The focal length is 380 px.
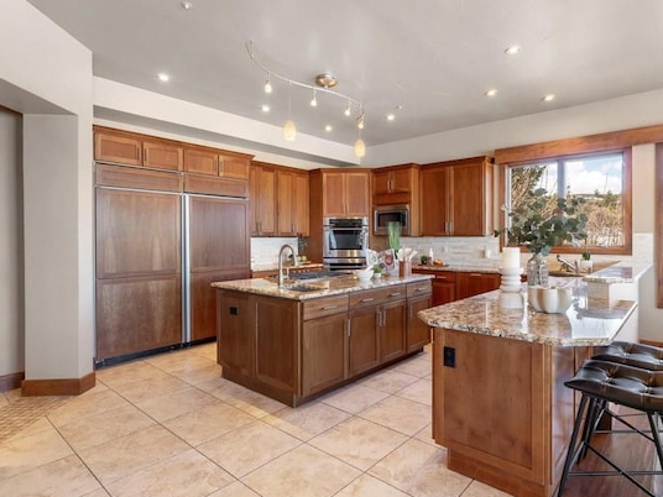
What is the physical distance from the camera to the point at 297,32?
2850 mm

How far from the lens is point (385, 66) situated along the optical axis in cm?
338

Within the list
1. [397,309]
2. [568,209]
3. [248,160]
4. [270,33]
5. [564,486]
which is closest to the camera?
[564,486]

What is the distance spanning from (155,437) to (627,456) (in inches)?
111

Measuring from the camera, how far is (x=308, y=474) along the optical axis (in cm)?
206

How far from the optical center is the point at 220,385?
3.34m

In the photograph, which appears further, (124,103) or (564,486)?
(124,103)

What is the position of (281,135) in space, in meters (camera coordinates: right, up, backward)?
(-0.69, 1.58, -5.34)

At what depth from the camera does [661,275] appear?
3878 mm

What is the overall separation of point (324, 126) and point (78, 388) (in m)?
4.01

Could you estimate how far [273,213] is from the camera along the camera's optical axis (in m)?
5.47

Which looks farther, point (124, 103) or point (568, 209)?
point (124, 103)

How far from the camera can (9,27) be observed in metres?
2.51

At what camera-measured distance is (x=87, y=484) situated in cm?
203

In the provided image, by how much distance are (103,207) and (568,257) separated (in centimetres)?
514

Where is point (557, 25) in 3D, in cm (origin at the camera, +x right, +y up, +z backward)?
(163, 161, -266)

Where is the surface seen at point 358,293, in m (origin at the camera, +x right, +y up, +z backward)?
(0.23, -0.37, -3.17)

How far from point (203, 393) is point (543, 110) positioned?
4.79 m

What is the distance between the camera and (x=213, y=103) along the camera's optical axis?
4.37 metres

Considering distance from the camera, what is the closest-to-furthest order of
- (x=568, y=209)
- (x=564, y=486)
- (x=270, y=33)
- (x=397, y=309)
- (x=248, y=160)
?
1. (x=564, y=486)
2. (x=568, y=209)
3. (x=270, y=33)
4. (x=397, y=309)
5. (x=248, y=160)

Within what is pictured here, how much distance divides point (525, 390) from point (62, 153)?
11.8 ft

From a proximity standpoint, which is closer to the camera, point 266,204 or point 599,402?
point 599,402

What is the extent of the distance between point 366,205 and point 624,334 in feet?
12.2
